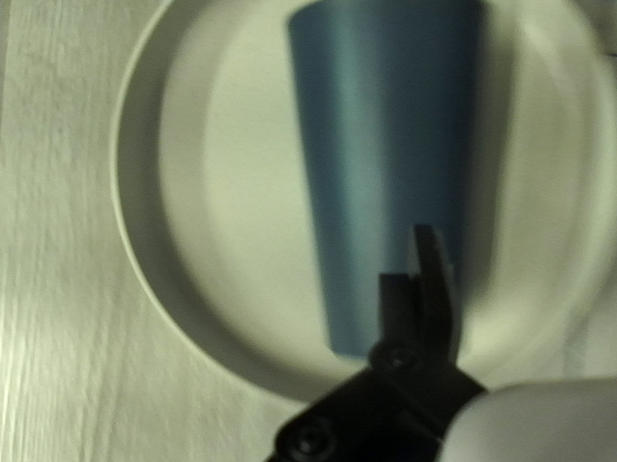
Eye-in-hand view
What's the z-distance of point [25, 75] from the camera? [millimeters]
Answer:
Roughly 274 millimeters.
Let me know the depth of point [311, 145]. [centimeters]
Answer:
Looks like 27.3 centimeters.
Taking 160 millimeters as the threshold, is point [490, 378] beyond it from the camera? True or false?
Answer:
True
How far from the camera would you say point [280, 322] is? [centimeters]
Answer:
Estimated at 28.5 centimeters.
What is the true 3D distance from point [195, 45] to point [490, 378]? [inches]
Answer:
Around 8.6 inches.
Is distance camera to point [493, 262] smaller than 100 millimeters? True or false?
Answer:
False
